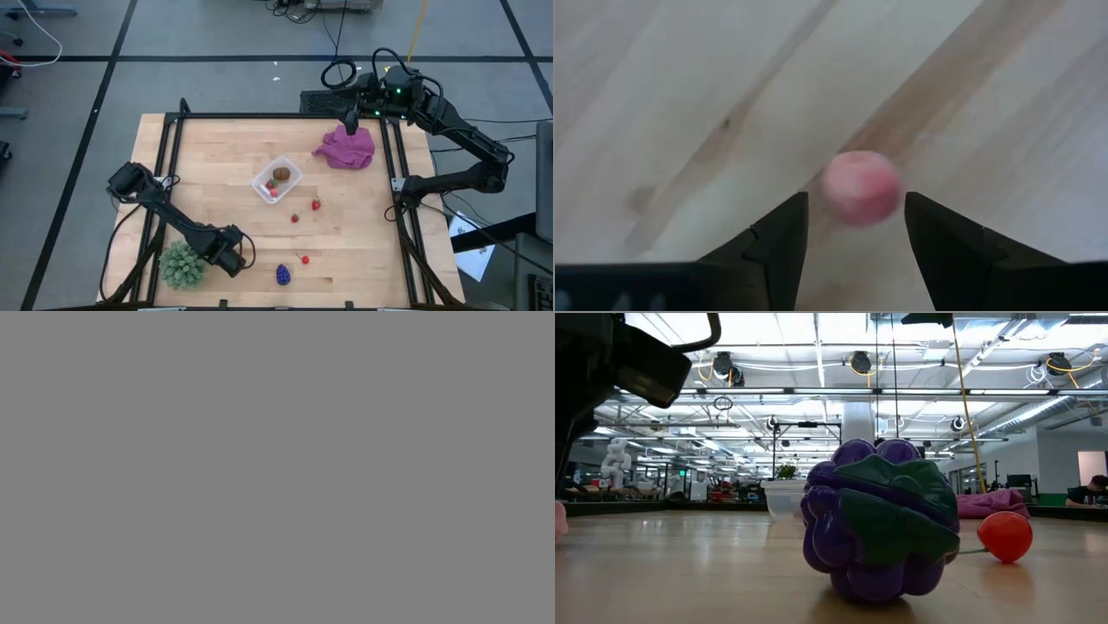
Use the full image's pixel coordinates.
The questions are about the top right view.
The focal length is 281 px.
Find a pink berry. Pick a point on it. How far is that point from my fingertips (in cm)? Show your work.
Where the fingertips would meet: at (859, 206), depth ~ 11.0 cm
Pink berry: at (859, 185), depth ~ 12.2 cm
Ahead = object depth - fingertip depth = 12.2 - 11.0 = 1.2 cm
Right of the fingertips ~ 0.1 cm
Down from the fingertips ~ -0.7 cm
Distance = sqrt(ahead**2 + right**2 + down**2) = sqrt(1.2**2 + 0.1**2 + (-0.7)**2) = 1.4 cm
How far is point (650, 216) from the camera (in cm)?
13.8
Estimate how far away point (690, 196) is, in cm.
13.5
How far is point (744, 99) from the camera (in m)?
0.122
